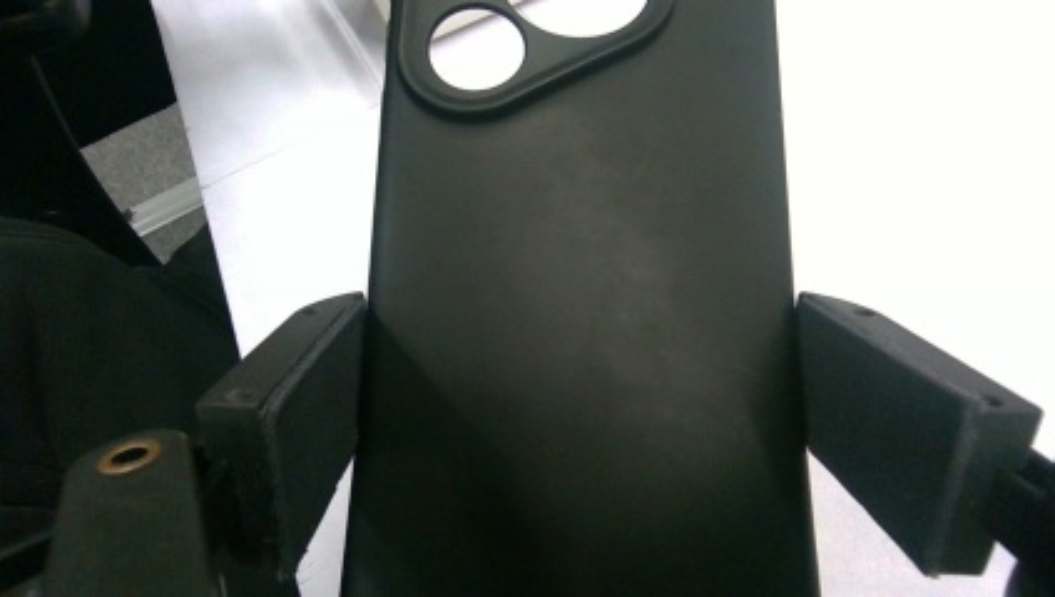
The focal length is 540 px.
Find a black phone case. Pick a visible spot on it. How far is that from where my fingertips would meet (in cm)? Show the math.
Where the fingertips would meet: at (569, 329), depth ~ 11.2 cm
Black phone case: at (580, 461), depth ~ 8.1 cm
Forward = object depth - fingertip depth = 8.1 - 11.2 = -3.1 cm
Right of the fingertips ~ -0.1 cm
Down from the fingertips ~ 1.8 cm
Total distance = sqrt(forward**2 + right**2 + down**2) = sqrt((-3.1)**2 + (-0.1)**2 + 1.8**2) = 3.6 cm
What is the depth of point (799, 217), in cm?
22.1
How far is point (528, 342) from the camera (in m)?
0.08
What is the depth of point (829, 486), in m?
0.17
